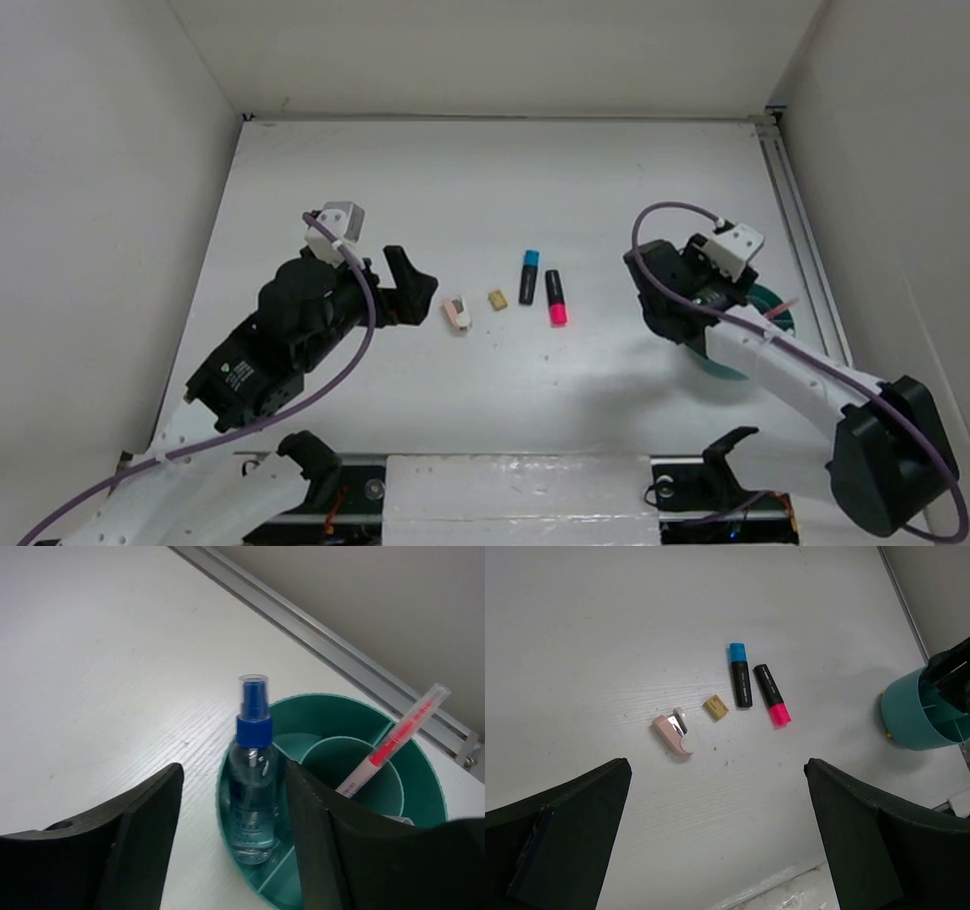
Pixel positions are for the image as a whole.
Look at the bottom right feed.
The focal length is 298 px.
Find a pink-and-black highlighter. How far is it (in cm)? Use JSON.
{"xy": [771, 694], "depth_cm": 47.4}
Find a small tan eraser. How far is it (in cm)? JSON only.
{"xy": [715, 707], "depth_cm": 43.2}
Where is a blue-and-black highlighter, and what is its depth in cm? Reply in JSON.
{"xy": [739, 675], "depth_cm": 45.9}
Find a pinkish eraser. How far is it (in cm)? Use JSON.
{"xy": [675, 734], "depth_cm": 38.6}
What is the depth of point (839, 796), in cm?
10.9
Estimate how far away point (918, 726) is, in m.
0.498
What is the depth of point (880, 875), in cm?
7.9
